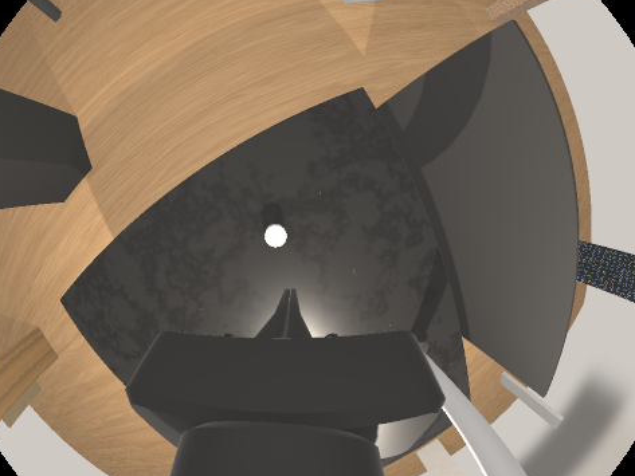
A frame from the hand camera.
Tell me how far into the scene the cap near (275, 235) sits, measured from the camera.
343 mm
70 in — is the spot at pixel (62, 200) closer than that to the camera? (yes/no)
yes
